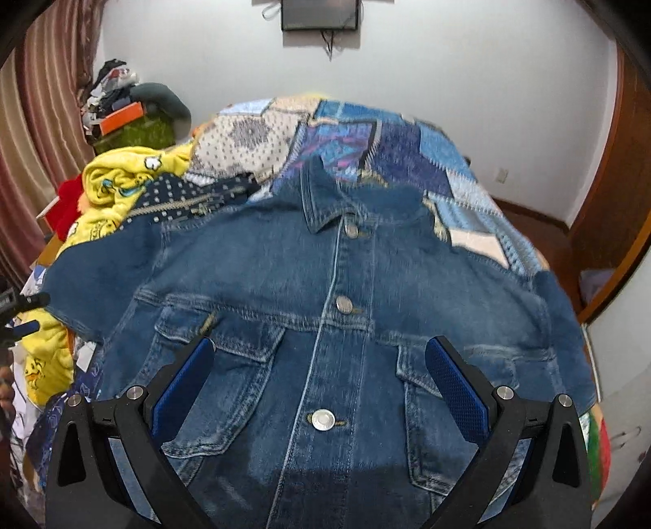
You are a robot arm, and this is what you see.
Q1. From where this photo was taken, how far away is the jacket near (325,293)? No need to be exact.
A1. 23cm

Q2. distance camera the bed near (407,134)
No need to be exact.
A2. 53cm

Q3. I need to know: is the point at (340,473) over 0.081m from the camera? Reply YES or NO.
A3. YES

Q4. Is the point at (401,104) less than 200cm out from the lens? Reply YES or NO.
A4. YES

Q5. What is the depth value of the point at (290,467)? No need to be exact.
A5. 12cm

